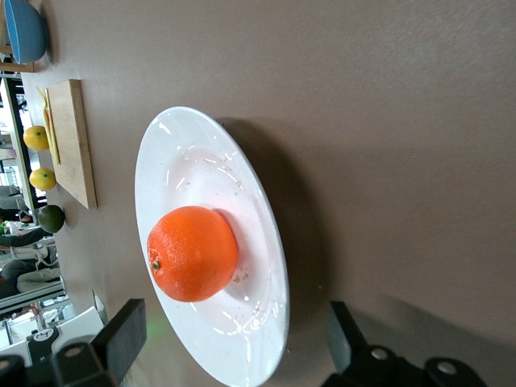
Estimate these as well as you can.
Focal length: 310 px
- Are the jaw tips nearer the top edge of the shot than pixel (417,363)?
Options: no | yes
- yes
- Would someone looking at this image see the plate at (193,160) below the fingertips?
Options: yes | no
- no
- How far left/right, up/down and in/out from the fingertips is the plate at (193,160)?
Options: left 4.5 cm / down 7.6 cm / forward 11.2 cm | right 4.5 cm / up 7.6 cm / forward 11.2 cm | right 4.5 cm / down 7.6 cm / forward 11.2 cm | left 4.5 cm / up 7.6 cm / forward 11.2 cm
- left 4.5 cm / up 7.6 cm / forward 11.2 cm
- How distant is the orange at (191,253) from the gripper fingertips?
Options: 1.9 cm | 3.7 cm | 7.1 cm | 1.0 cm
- 7.1 cm
